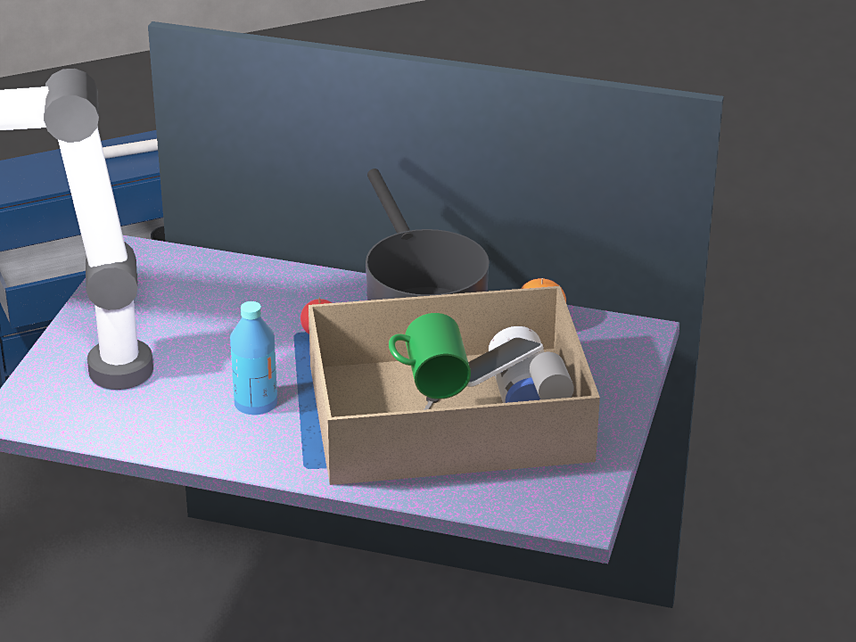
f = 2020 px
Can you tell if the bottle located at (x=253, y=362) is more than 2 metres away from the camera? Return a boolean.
true

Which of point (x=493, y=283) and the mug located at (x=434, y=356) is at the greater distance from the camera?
Point (x=493, y=283) is further.

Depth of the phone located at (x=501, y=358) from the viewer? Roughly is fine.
3.1 metres, roughly.

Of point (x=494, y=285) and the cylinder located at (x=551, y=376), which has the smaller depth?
The cylinder located at (x=551, y=376) is closest.

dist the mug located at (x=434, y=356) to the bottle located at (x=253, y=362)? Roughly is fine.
About 0.3 metres.

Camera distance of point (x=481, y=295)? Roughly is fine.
Roughly 3.2 metres.

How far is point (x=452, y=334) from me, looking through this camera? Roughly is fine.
I'd estimate 3.0 metres.

